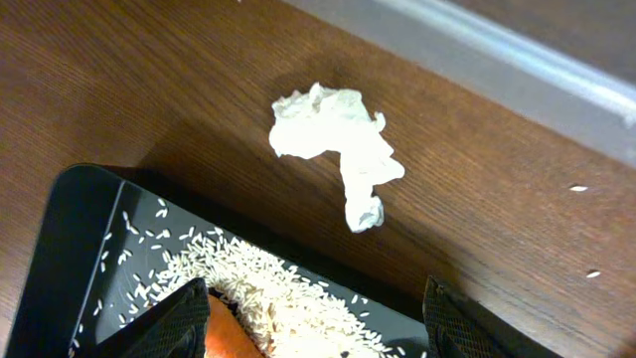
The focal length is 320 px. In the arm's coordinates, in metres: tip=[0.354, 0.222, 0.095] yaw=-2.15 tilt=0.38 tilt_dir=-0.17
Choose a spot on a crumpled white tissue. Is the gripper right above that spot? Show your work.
Crumpled white tissue: at (333, 139)
Going straight down, the gripper lands at: (343, 217)
Gap right in the image: about -0.004 m
Gap up in the image: about 0.046 m
Image right, in the arm's axes = (cos(yaw), sin(yaw)) = (cos(-2.15), sin(-2.15)) = (-0.547, -0.837)
Image up, in the arm's axes = (-sin(yaw), cos(yaw)) = (0.837, -0.547)
Move = gap right * image right + gap up * image up = -0.004 * (-0.547, -0.837) + 0.046 * (0.837, -0.547) = (0.041, -0.022) m
Target = tip + move = (0.354, 0.222) + (0.041, -0.022) = (0.395, 0.200) m
Distance to move = sqrt(0.041^2 + (-0.022)^2) = 0.047 m
Lined up (within 0.02 m)? 0.047 >= 0.02, so no
